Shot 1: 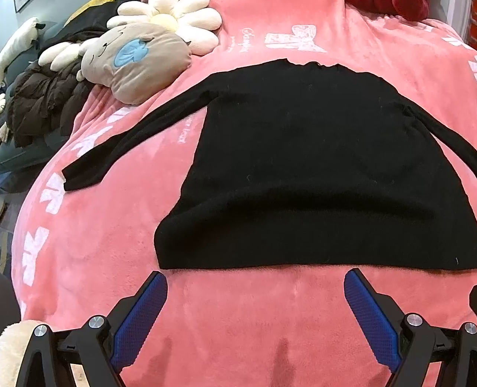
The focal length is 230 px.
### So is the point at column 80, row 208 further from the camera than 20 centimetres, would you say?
yes

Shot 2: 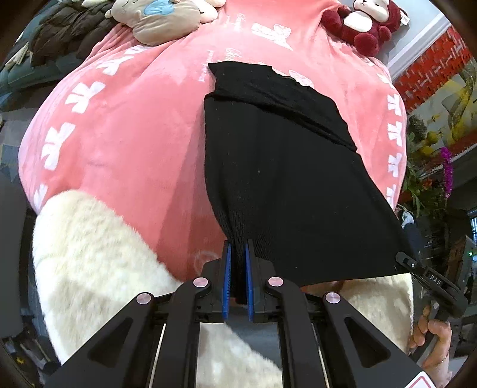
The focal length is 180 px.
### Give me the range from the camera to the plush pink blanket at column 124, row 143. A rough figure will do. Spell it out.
twenty-seven centimetres

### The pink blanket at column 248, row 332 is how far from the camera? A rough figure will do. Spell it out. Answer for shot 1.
seventeen centimetres

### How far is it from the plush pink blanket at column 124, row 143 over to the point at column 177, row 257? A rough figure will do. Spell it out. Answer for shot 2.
twenty-two centimetres

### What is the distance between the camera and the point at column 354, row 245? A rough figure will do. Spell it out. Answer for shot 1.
nineteen centimetres

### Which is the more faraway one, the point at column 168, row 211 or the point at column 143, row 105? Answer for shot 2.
the point at column 143, row 105

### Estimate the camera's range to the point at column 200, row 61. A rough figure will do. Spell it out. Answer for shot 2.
thirty-nine centimetres

